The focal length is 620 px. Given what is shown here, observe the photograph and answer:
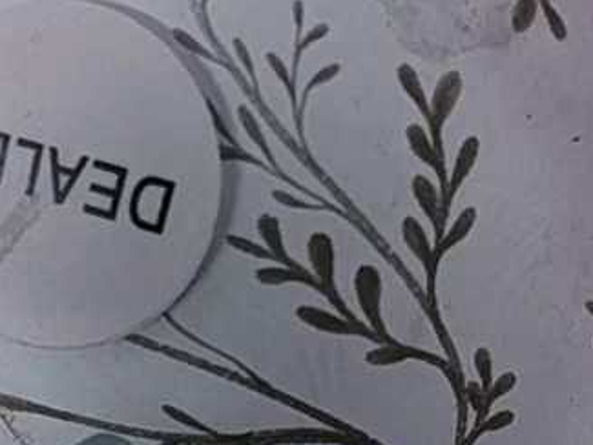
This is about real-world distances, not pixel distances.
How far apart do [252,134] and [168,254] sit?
1.9 centimetres

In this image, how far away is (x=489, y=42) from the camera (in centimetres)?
7.8

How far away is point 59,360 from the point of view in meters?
0.084

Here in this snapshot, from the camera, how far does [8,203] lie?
0.078 m

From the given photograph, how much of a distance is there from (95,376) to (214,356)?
1.8cm

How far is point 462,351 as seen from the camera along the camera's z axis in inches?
3.35

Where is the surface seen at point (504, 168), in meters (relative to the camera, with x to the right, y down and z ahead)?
(0.028, -0.007, 0.081)

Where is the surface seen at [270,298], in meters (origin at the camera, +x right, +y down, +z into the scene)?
(-0.003, 0.010, 0.083)

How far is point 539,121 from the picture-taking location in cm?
8.0

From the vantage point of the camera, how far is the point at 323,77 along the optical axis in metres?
0.078

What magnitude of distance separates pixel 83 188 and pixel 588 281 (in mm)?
72

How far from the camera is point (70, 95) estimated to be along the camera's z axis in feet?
0.250

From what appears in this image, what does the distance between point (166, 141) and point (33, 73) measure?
0.80 inches

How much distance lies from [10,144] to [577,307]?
0.083m

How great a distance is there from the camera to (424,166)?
0.264ft

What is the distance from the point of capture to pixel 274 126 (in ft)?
0.261

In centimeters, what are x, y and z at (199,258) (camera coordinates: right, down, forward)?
(-1.3, 0.5, 8.0)
